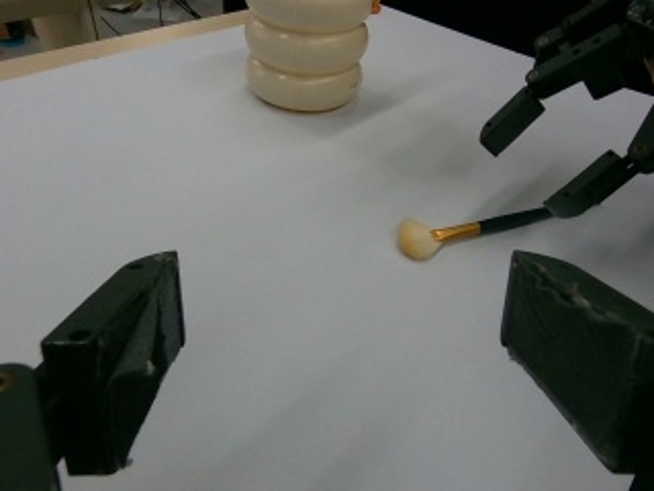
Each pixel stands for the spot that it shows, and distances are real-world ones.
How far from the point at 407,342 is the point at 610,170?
0.134 m

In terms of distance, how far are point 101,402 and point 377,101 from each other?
1.272 feet

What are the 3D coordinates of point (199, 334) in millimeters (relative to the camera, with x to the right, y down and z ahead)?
(-62, 43, 211)

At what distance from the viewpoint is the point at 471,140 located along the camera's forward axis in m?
0.376

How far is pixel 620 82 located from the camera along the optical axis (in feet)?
0.860

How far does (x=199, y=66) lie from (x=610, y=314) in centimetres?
43.4

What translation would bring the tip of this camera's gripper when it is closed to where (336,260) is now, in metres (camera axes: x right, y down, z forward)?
(0.000, 0.001, 0.143)

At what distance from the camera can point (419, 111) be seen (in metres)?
0.403

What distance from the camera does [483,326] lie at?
0.770ft

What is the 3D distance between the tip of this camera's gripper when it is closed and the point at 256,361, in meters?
0.108

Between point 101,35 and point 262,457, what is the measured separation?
180.0cm

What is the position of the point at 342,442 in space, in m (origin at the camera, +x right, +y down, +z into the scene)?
(0.006, 0.081, 0.182)

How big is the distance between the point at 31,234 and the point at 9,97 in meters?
0.180

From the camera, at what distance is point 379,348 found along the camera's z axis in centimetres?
21.7

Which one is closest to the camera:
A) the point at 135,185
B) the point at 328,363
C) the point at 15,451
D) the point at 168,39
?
the point at 15,451

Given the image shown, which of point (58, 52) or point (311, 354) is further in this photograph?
point (58, 52)

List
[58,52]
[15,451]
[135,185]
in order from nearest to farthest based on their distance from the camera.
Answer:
[15,451] → [135,185] → [58,52]

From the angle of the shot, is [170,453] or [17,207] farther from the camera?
[17,207]

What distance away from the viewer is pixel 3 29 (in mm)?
1908

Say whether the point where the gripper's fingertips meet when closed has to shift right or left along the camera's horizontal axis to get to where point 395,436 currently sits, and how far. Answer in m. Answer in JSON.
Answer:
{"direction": "right", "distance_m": 0.024}

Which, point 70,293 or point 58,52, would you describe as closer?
point 70,293

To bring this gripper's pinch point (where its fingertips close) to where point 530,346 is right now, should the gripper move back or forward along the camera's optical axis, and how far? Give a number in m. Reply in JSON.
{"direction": "back", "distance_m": 0.025}

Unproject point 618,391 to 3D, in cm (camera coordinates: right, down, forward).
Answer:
(4.4, 2.2, 6.9)

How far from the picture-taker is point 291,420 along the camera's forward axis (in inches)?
7.32

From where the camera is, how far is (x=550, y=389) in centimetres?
8.4

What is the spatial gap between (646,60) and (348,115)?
208mm

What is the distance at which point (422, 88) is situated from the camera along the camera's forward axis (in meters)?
0.440
